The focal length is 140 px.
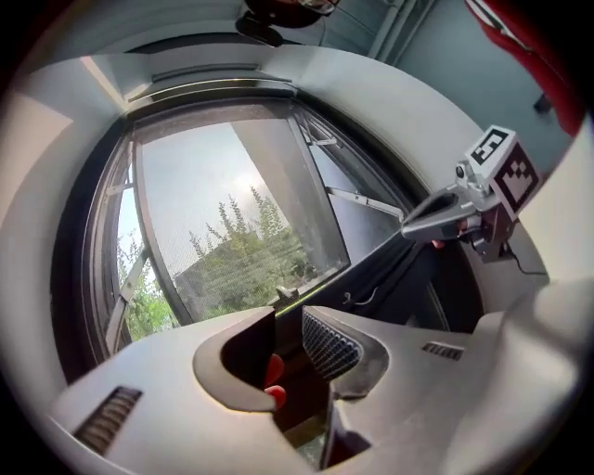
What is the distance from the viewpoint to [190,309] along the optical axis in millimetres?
369

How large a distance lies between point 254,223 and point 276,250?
12.6 centimetres

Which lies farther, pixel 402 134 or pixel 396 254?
pixel 402 134

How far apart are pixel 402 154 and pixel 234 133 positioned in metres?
0.599

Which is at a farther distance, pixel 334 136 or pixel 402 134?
pixel 334 136

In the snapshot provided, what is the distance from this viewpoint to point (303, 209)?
0.580m

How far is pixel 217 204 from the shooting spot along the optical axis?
43.1 centimetres

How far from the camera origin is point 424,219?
0.462ft

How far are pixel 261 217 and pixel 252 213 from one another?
3.3 centimetres

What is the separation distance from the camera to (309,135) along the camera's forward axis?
53.1 cm

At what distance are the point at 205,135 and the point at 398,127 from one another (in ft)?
2.133

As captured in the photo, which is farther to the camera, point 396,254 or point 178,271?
point 178,271

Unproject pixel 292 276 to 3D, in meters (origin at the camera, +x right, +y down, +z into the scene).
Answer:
(-0.008, 0.151, 0.538)

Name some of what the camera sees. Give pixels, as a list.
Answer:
- window screen [232,242]

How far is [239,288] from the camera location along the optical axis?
1.471 ft

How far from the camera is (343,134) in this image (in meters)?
0.385

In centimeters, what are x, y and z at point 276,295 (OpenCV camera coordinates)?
(-7.0, 21.8, 50.0)

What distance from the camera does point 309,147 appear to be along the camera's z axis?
1.819 feet
